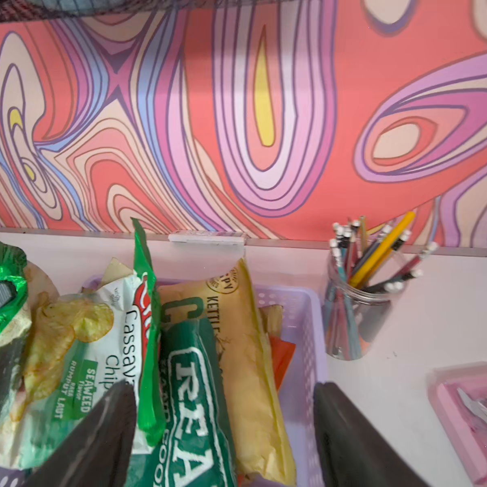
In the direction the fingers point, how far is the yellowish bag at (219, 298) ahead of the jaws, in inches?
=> The yellowish bag at (219, 298) is 7.1 in ahead.
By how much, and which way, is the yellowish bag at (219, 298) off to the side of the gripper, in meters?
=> 0.014 m to the left.
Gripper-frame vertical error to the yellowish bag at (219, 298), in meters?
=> It's 0.098 m down.
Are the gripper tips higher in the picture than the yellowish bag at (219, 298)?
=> No.
